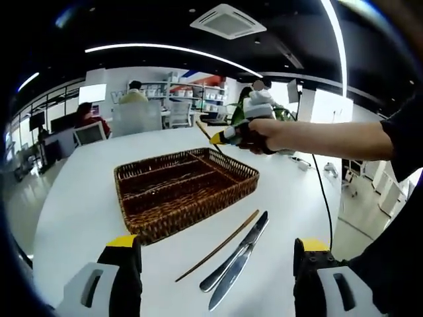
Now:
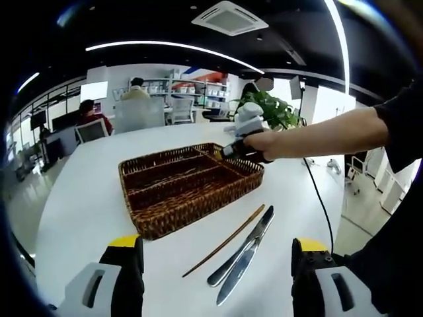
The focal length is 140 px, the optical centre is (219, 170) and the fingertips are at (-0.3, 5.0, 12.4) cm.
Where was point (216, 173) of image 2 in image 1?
[211, 178]
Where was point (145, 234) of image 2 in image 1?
[139, 239]
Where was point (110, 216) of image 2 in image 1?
[105, 220]
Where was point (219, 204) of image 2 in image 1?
[213, 210]
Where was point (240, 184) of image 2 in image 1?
[234, 190]
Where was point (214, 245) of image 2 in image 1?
[206, 252]
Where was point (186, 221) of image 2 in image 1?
[179, 227]
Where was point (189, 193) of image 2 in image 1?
[183, 199]
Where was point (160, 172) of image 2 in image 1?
[156, 177]
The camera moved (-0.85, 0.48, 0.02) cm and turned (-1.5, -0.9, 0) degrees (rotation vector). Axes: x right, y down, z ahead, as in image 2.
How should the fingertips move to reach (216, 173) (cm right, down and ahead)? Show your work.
Same point in image 1: (211, 178)
Lens distortion: small
Corrected for the turn = (211, 178) rotated by (1.5, 0.9, 0) degrees = (213, 174)
Shift in x = 213 - 216 = -3 px, too small to triangulate
Depth ≈ 36.4 cm
Right of the camera = (x - centre x) * depth / focal length = (216 - 219) * 36.4 / 140 = -0.8 cm
Down from the camera = (y - centre y) * depth / focal length = (173 - 170) * 36.4 / 140 = 0.8 cm
From the fingertips = (right, down, depth) - fingertips = (-0.8, 0.8, 36.4) - (-0.3, 5.0, 12.4) = (-0.5, -4.2, 24.0) cm
Is that point where the fingertips would close? no
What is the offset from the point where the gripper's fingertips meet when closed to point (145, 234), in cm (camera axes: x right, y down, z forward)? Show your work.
Same point in image 1: (139, 239)
Lens distortion: too large to triangulate
Depth ≈ 18.4 cm
Right of the camera ≈ -11.7 cm
Down from the camera ≈ 10.1 cm
From the fingertips = (right, down, depth) - fingertips = (-11.7, 10.1, 18.4) - (-0.3, 5.0, 12.4) = (-11.4, 5.1, 6.0) cm
Is that point where the fingertips would close? no
